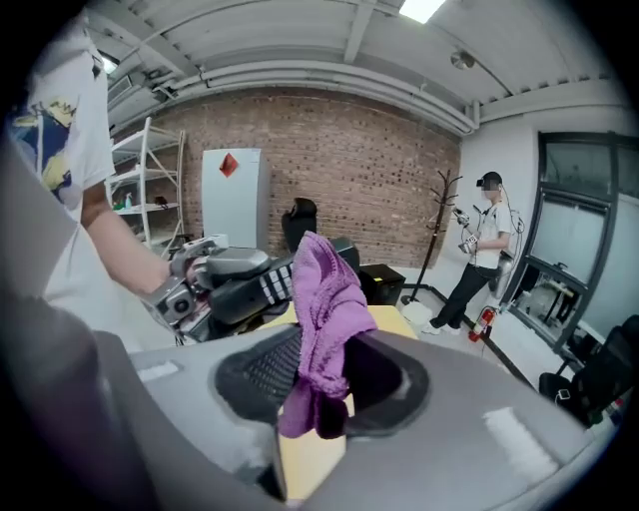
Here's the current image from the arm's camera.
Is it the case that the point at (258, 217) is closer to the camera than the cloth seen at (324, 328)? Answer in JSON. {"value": false}
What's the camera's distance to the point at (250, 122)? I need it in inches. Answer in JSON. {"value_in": 52.9}
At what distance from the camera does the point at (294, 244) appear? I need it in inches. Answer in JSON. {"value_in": 51.0}
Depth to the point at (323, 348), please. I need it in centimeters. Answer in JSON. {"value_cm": 8.3}
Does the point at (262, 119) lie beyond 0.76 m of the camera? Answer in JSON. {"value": true}
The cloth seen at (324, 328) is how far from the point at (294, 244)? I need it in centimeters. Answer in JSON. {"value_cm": 124.0}
